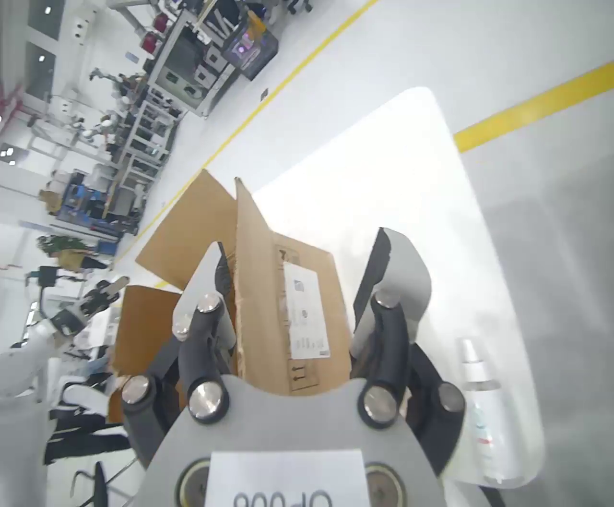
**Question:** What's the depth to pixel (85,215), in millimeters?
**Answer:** Roughly 4570 millimeters from the viewpoint.

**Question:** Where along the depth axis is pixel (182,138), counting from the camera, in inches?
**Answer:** I'd estimate 173.0 inches.

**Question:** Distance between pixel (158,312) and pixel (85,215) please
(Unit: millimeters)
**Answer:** Around 5893 millimeters.

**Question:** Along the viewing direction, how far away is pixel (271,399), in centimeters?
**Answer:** I'd estimate 5.9 centimeters.

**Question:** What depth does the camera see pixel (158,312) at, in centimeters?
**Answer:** About 45.4 centimeters.

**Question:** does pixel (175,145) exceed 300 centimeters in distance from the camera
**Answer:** yes

